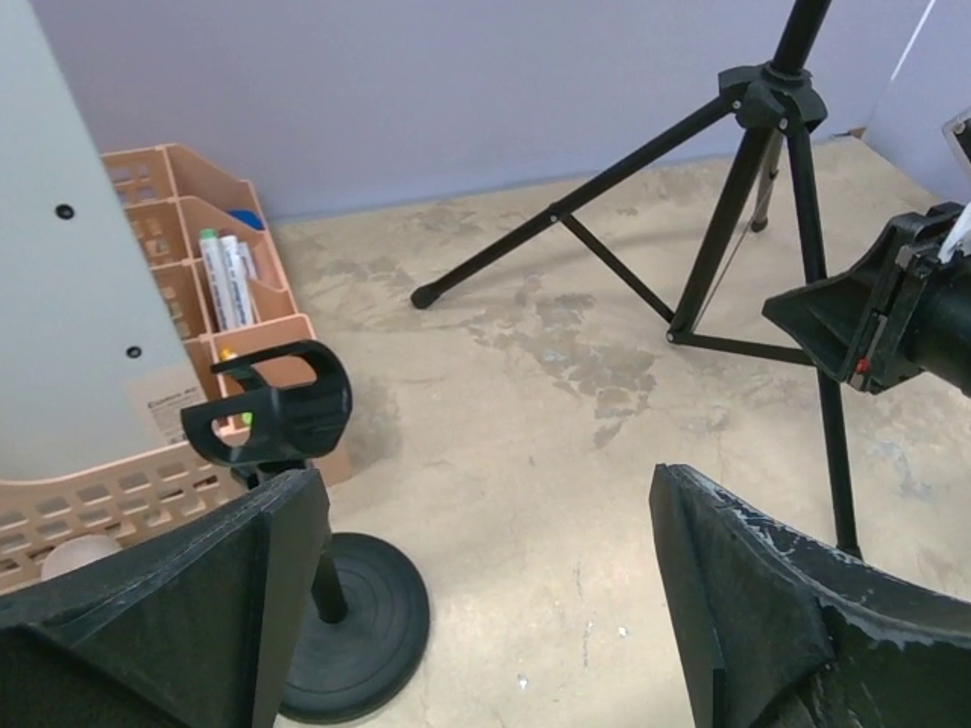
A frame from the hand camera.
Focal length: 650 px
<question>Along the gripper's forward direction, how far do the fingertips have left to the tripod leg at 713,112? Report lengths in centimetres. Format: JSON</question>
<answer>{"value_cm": 32.0}</answer>
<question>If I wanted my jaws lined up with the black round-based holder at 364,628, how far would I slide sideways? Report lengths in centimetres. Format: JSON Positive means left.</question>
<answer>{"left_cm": 8.6}</answer>
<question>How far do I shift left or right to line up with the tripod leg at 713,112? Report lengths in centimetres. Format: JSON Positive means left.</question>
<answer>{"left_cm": -13.0}</answer>
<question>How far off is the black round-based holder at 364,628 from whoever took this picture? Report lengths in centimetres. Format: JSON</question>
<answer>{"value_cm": 38.2}</answer>
